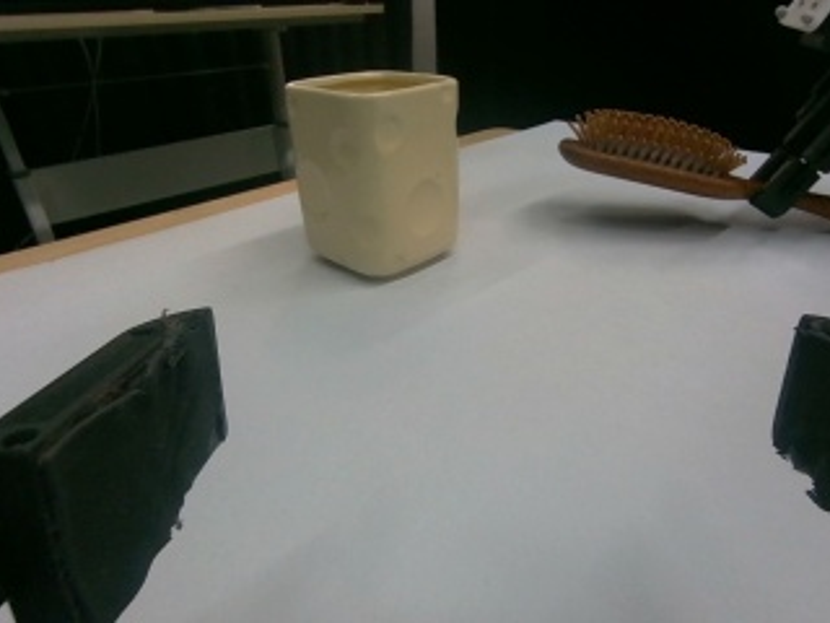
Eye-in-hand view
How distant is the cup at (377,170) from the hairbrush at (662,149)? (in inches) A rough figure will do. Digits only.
8
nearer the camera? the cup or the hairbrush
cup
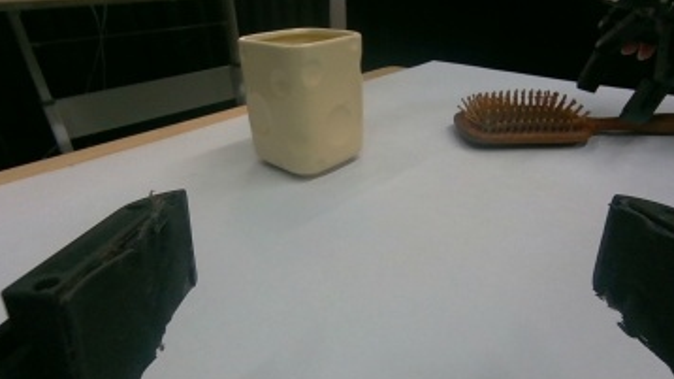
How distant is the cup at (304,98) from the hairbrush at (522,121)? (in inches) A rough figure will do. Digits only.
9
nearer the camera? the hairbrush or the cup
cup
